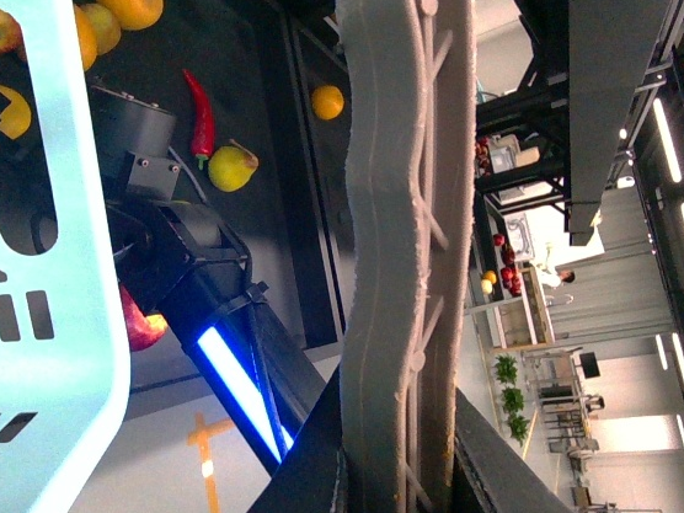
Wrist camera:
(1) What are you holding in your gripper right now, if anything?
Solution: Nothing that can be seen
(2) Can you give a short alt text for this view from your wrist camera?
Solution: A tilted wrist-camera view of a robot gripper near a dark tray of produce and a pale basket, with a bright indoor workspace behind.
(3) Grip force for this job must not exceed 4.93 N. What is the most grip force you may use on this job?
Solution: I may use at most 4.93 N of grip force.
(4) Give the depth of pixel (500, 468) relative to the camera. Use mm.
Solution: 67 mm.
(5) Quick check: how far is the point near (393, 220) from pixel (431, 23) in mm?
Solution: 29 mm.
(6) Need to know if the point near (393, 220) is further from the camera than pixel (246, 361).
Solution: No.
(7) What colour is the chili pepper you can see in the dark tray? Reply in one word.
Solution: Red
